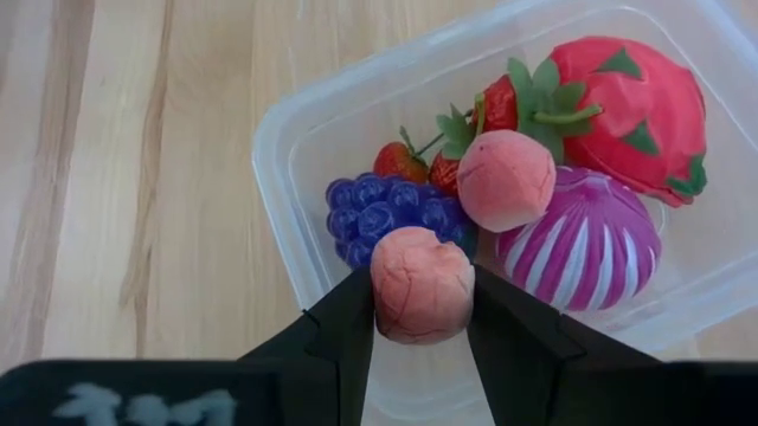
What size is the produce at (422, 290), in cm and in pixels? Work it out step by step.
Real span ≈ 2.7 cm
Opposite edges: (422, 228), (422, 343)
Apparent span = 343 - 228 = 115 px
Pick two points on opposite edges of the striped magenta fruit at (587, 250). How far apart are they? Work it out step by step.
Real span ≈ 3.7 cm
Opposite edges: (545, 214), (637, 293)
Apparent span = √((637 - 545)² + (293 - 214)²) = 121 px
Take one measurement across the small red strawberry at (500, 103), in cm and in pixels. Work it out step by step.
Real span ≈ 1.1 cm
Opposite edges: (485, 103), (515, 103)
Apparent span = 515 - 485 = 30 px
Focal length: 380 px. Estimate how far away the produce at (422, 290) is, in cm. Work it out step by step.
Distance from the camera = focal length × real span / apparent span = 380 × 2.7 / 115 = 8.9 cm
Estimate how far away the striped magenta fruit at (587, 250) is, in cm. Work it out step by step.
Distance from the camera = focal length × real span / apparent span = 380 × 3.7 / 121 = 11.6 cm
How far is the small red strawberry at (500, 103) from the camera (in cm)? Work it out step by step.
Distance from the camera = focal length × real span / apparent span = 380 × 1.1 / 30 = 13.9 cm
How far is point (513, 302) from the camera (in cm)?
7.8
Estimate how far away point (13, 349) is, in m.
0.169
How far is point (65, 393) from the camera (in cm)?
3.5
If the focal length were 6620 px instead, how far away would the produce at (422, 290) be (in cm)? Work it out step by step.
Distance from the camera = focal length × real span / apparent span = 6620 × 2.7 / 115 = 155.4 cm
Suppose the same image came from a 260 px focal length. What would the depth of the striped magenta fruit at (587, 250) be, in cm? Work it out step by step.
Distance from the camera = focal length × real span / apparent span = 260 × 3.7 / 121 = 8.0 cm
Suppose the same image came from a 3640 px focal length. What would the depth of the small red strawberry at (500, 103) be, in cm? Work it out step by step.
Distance from the camera = focal length × real span / apparent span = 3640 × 1.1 / 30 = 133.5 cm
